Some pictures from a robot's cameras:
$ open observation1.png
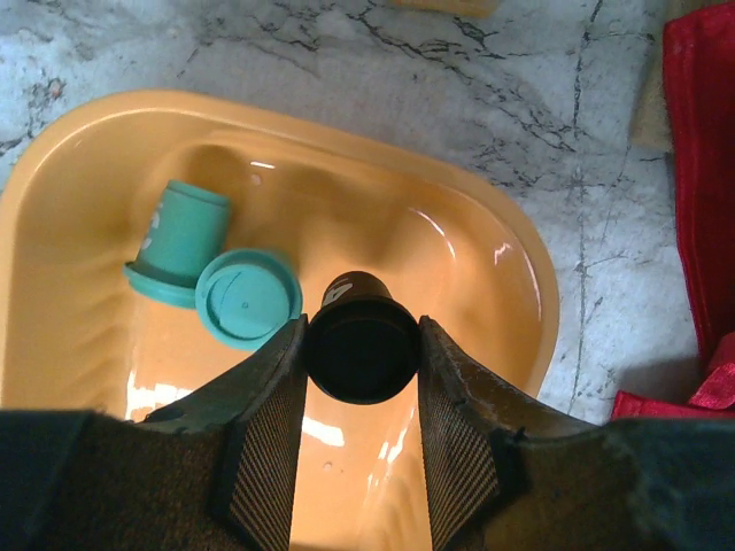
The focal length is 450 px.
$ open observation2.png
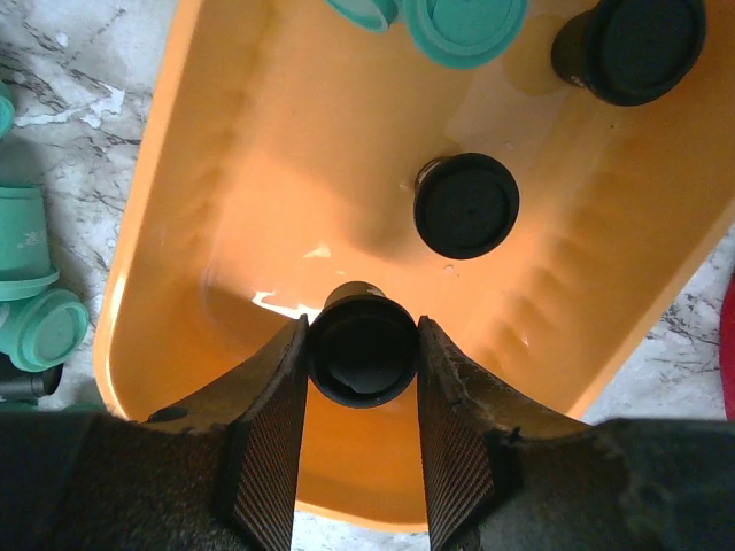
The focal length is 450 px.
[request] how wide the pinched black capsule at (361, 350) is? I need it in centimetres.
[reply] 3.4 centimeters
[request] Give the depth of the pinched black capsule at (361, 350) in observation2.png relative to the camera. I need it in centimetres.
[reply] 13.2 centimeters
